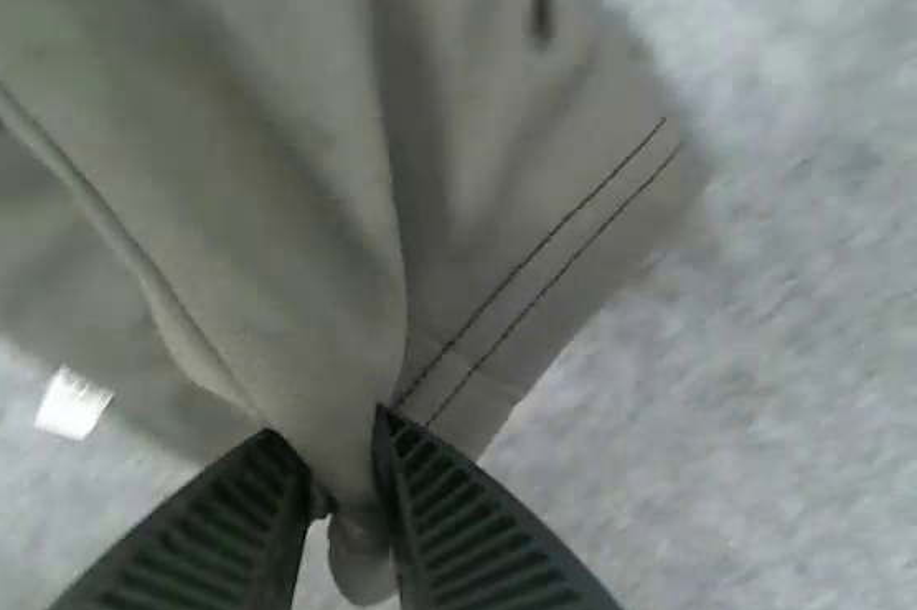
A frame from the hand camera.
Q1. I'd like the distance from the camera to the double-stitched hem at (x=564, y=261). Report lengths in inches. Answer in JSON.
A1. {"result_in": 7.4}

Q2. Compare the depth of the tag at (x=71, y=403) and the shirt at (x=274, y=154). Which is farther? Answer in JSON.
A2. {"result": "tag"}

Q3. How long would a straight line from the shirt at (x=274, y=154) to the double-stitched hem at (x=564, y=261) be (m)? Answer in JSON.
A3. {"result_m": 0.079}

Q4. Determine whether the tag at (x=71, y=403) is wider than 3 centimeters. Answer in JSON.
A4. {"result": false}

